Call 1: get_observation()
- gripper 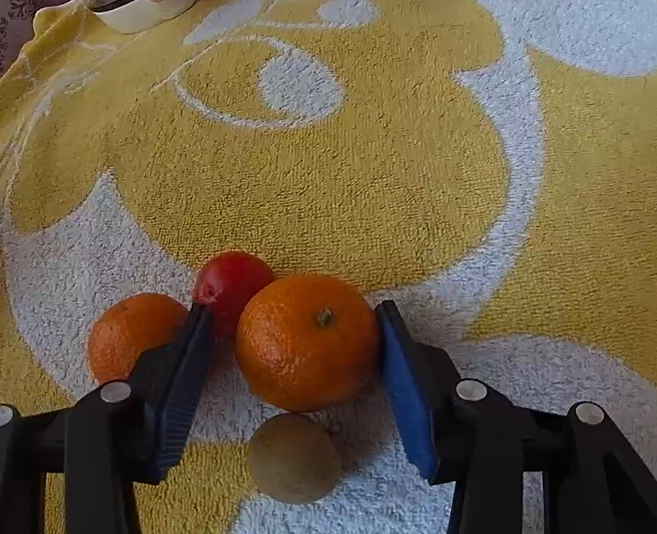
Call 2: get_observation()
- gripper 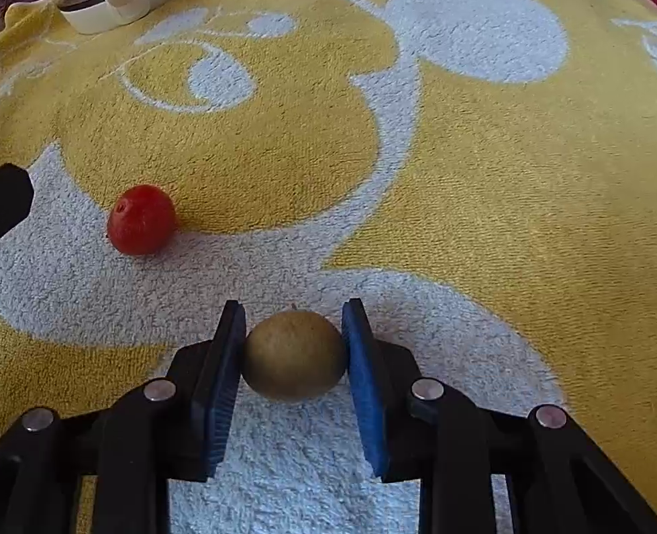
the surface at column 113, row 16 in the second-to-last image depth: 27.4 centimetres
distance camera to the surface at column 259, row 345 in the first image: 10.6 centimetres
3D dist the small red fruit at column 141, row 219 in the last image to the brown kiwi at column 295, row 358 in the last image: 8.6 centimetres
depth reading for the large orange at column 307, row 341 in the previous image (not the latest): 10.2 centimetres
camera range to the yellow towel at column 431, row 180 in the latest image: 17.0 centimetres
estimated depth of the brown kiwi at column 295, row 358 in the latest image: 10.5 centimetres
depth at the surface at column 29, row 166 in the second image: 20.5 centimetres
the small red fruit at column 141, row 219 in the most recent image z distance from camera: 14.6 centimetres
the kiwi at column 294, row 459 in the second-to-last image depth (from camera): 9.7 centimetres
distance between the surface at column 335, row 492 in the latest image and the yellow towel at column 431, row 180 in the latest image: 12.6 centimetres
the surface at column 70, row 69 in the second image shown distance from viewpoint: 25.5 centimetres
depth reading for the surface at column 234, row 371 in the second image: 10.1 centimetres
